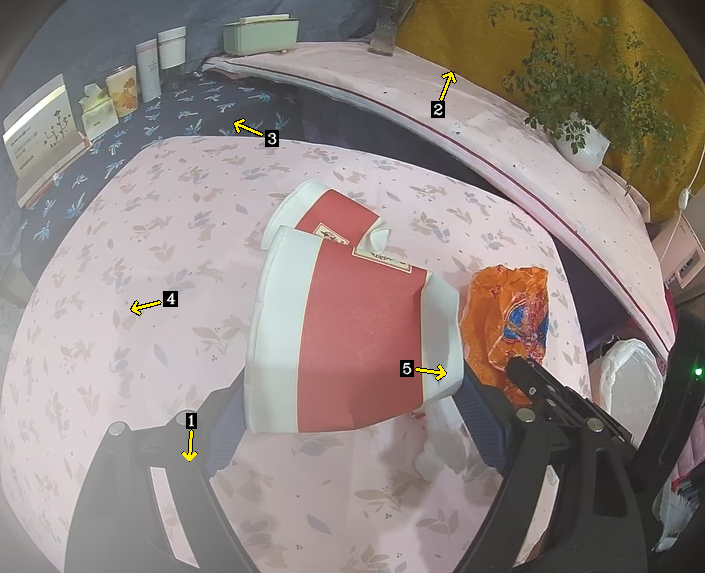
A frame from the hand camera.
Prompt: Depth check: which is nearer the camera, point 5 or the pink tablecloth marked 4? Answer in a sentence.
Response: It's point 5.

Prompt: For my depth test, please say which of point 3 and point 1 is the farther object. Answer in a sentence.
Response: Point 3 is the farther one.

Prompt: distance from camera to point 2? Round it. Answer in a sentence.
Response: Its depth is about 72 cm.

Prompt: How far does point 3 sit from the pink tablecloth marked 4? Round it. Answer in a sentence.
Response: It comes to 48 cm.

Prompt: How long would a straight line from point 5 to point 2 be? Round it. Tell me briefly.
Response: 108 cm

